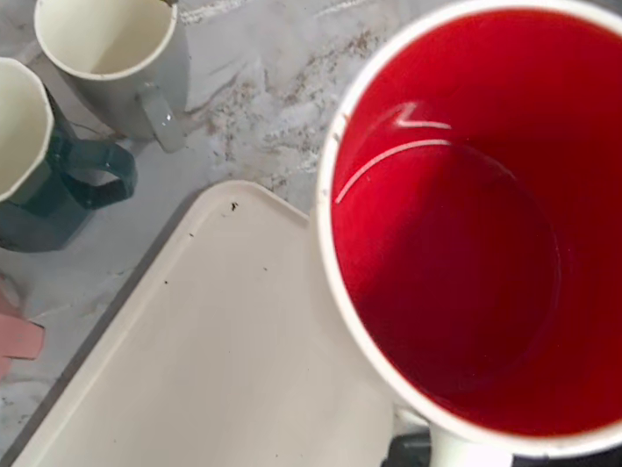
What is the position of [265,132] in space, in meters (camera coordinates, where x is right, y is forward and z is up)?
(-0.034, 0.425, 0.068)

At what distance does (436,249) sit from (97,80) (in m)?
0.237

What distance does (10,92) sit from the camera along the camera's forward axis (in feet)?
1.067

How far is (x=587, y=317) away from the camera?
0.142 meters

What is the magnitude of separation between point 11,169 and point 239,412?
0.197 metres

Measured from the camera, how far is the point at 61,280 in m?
0.393

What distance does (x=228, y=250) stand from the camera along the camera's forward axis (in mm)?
397

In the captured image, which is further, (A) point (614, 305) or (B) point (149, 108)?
(B) point (149, 108)

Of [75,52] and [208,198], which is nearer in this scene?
[75,52]

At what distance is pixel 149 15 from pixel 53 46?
0.196 feet

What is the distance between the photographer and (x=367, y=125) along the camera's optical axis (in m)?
0.122

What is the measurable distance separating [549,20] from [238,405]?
0.309 metres

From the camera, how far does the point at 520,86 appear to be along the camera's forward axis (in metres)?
0.127

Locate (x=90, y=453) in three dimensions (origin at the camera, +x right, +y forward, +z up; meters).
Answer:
(-0.135, 0.361, -0.125)

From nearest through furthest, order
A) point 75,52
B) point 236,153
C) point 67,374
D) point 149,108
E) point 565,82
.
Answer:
point 565,82 → point 149,108 → point 75,52 → point 67,374 → point 236,153

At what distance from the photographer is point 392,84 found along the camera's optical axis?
0.114 meters

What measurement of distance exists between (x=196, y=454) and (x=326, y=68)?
0.871 ft

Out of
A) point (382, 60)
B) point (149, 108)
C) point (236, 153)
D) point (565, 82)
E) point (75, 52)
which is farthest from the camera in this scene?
point (236, 153)

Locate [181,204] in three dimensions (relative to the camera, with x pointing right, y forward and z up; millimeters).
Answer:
(-91, 409, 18)

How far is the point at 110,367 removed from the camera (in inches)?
14.75

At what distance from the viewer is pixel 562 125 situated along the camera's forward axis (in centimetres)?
13.1

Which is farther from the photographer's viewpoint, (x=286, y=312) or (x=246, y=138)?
(x=246, y=138)

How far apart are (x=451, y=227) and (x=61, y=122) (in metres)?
0.240
